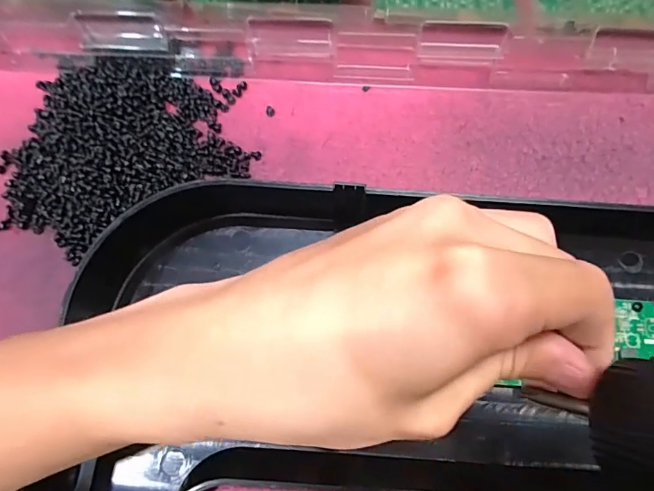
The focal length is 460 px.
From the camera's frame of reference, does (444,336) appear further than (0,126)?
No

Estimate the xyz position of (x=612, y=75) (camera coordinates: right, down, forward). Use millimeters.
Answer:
(183, -109, 285)

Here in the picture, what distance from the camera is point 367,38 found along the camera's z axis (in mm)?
283

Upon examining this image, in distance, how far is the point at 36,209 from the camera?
0.263 m

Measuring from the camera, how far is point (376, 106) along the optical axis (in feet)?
0.935

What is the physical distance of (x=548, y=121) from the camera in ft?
0.920

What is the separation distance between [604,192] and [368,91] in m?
0.156

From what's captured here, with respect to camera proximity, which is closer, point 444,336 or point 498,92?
point 444,336

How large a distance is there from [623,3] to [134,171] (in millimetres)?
329

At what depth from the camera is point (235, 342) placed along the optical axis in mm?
129

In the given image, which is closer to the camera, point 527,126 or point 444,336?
point 444,336

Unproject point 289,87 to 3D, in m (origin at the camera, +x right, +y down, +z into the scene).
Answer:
(-0.023, -0.100, 0.290)

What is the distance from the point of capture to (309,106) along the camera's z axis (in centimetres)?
28.6

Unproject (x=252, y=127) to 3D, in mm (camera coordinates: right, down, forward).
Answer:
(-45, -73, 282)

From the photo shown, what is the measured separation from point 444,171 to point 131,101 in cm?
19.2

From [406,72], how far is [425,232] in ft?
0.677

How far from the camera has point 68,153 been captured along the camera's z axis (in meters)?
0.260

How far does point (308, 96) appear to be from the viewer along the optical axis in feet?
0.946

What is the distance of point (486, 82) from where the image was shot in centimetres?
28.7

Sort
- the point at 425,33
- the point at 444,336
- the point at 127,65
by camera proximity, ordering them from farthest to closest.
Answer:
1. the point at 127,65
2. the point at 425,33
3. the point at 444,336

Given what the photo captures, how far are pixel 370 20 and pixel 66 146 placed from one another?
0.191 meters

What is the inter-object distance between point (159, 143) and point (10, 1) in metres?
0.134

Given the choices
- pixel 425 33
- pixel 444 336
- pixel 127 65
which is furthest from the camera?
pixel 127 65
